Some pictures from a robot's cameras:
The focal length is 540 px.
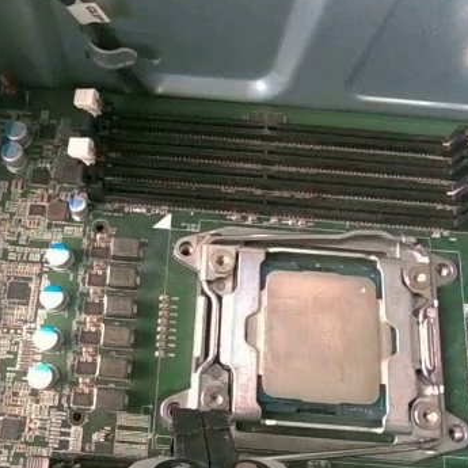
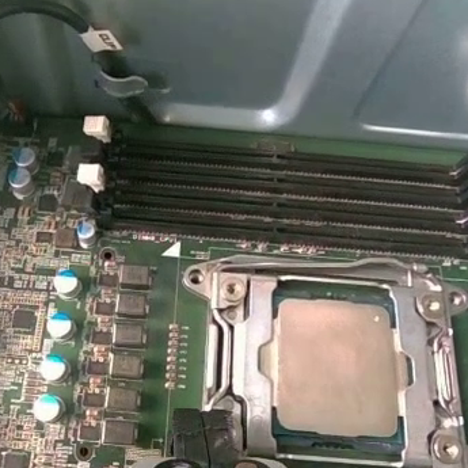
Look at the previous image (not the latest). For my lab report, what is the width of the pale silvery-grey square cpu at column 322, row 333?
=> 41 millimetres.
